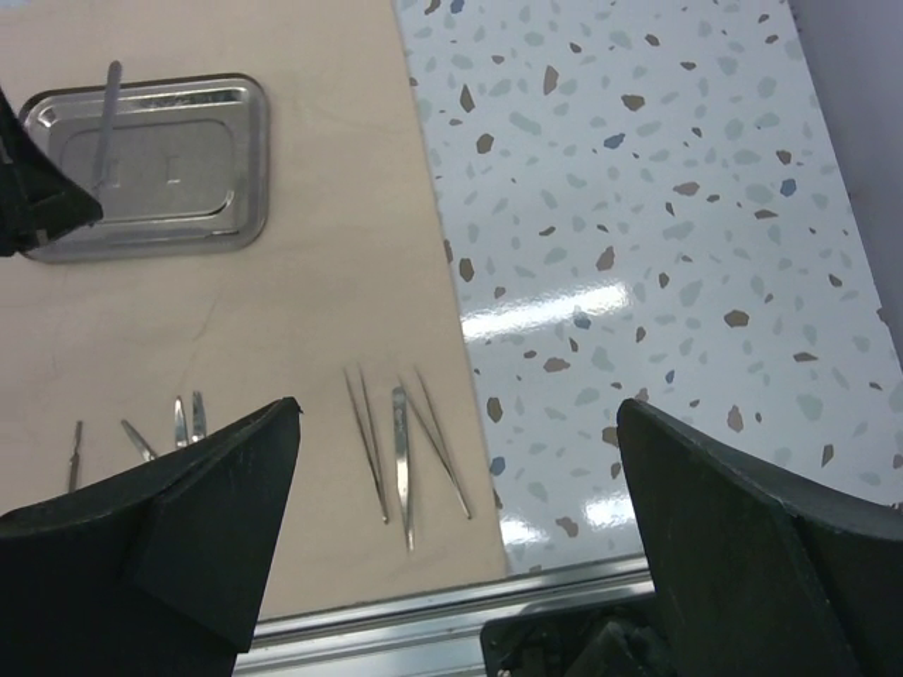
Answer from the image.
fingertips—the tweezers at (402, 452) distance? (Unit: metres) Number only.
0.313

